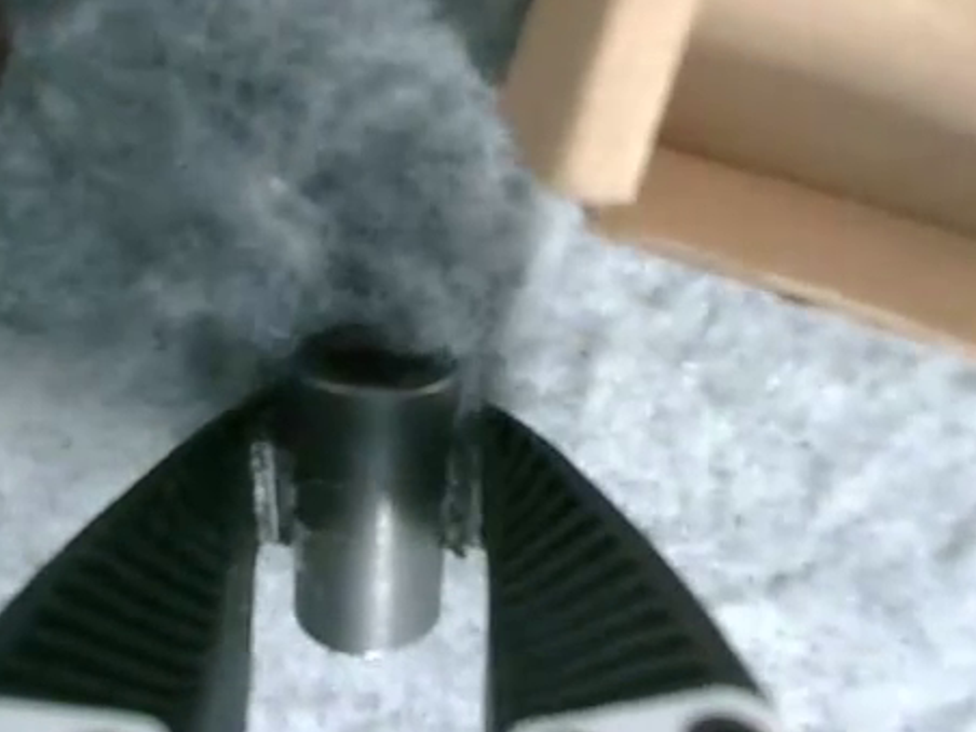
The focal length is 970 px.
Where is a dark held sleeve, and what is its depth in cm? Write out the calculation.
Pixel: (361, 564)
Edge pixels: (366, 340), (366, 653)
Apparent size = 653 - 340 = 313 px
Physical size ≈ 3.4 cm
Distance = focal length · physical size / apparent size = 970 · 3.4 / 313 = 10.5 cm
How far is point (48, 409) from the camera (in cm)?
11.6
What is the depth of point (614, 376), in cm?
11.5
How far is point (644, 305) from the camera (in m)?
0.112
